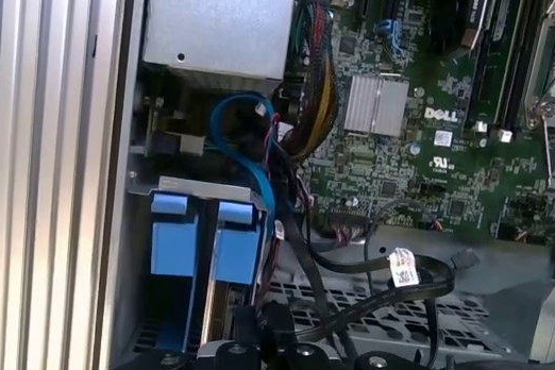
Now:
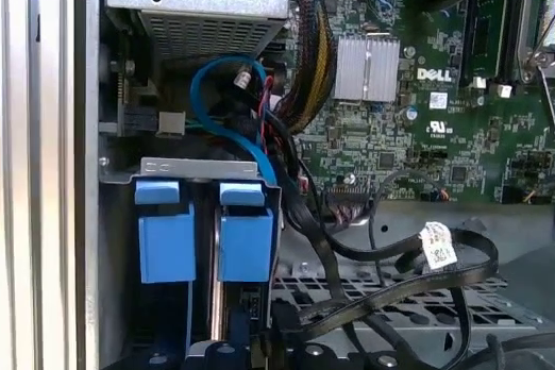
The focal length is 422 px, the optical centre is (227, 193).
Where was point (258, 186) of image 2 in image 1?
[250, 207]
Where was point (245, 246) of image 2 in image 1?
[235, 254]
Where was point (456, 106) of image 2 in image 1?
[460, 145]
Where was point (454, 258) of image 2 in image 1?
[416, 281]
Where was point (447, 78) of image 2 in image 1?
[453, 118]
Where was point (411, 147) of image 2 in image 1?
[414, 178]
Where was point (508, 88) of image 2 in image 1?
[509, 134]
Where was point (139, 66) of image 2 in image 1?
[168, 100]
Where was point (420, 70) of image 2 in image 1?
[428, 109]
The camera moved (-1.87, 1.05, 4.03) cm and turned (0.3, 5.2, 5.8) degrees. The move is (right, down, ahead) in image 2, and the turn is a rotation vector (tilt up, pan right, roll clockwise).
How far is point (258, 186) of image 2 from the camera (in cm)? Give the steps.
In image 1: (250, 207)
Lens distortion: small
Without the rotation = (250, 207) rotated by (-0.3, -5.2, -5.8) degrees = (213, 209)
Parallax in x = 213 - 258 = -45 px
Pixels from centre = 213 - 227 = -14 px
Depth = (focal length * move right - pixels from centre * move ahead) / parallax = (422 * (-1.87) - (-14) * 4.03) / (-45) = (-789.14 - (-56.42)) / (-45) = -732.72 / (-45) = 16.3 cm
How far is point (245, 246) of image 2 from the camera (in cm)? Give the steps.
In image 1: (235, 254)
Lens distortion: small
Without the rotation = (235, 254) rotated by (-0.3, -5.2, -5.8) degrees = (203, 257)
Parallax in x = 203 - 245 = -42 px
Pixels from centre = 203 - 227 = -24 px
Depth = (focal length * move right - pixels from centre * move ahead) / parallax = (422 * (-1.87) - (-24) * 4.03) / (-42) = (-789.14 - (-96.72)) / (-42) = -692.42 / (-42) = 16.5 cm
